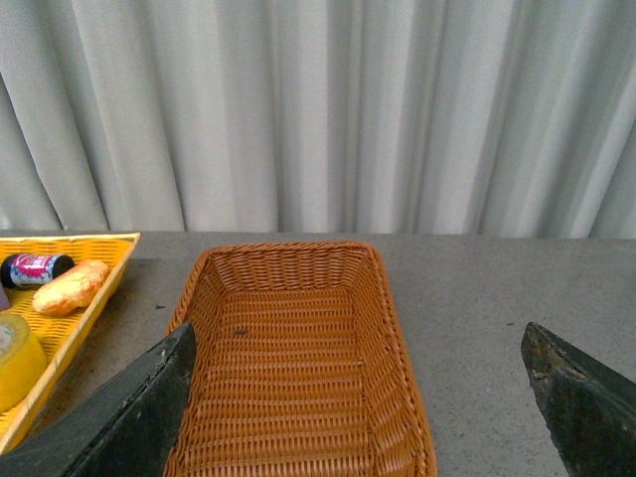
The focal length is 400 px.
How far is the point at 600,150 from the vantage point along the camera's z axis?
0.622 m

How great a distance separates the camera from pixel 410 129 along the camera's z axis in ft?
2.102

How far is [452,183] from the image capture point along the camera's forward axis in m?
0.682

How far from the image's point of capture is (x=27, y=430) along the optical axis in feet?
1.162

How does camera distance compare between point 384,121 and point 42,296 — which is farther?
point 384,121

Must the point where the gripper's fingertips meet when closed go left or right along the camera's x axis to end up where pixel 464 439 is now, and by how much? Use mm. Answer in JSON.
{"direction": "right", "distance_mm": 130}

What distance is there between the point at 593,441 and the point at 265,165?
63.0 centimetres

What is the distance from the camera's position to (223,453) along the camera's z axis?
347 mm

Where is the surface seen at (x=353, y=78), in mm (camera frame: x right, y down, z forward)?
(54, -258, 615)

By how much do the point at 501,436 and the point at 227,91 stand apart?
55.4 cm

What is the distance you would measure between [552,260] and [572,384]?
0.653m

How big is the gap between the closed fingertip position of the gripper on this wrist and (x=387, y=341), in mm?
322

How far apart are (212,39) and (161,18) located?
0.082 m

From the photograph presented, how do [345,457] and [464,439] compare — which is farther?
[464,439]

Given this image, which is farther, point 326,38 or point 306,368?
point 326,38

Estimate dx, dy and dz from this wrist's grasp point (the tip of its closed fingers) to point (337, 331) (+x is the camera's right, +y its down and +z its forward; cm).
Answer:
(1.5, 8.4, 38.1)

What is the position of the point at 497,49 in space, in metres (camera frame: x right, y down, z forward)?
(0.255, -0.278, 0.560)

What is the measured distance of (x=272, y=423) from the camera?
373 mm

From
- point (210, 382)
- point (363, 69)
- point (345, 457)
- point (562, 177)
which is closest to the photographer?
point (345, 457)

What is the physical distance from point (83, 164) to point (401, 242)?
56.3 centimetres

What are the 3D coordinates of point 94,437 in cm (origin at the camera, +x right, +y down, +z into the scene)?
(-3.6, 3.1, 6.2)

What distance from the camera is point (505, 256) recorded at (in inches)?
25.87

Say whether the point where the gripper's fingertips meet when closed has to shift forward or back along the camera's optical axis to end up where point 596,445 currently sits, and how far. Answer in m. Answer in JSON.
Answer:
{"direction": "back", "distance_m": 0.025}

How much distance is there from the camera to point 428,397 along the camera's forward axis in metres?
0.412

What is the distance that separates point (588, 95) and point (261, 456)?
2.212 feet

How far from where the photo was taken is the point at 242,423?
0.372m

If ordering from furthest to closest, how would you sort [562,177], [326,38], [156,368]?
1. [562,177]
2. [326,38]
3. [156,368]
